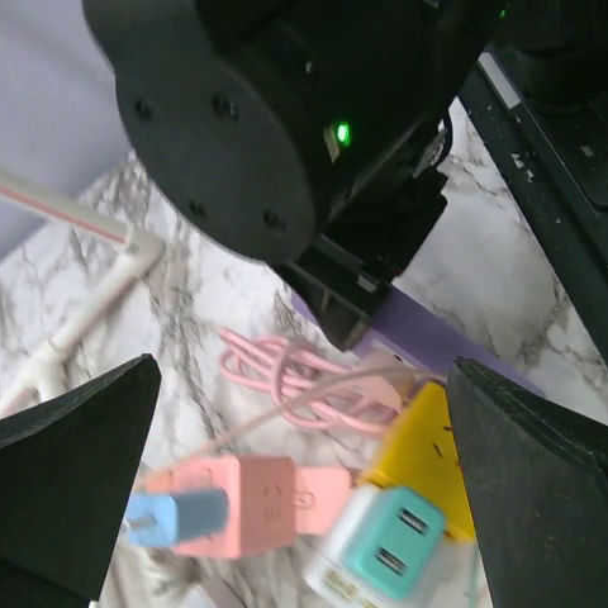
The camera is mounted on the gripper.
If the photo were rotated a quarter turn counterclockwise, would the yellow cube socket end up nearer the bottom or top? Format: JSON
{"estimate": "top"}
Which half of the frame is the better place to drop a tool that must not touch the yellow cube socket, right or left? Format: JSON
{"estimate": "left"}
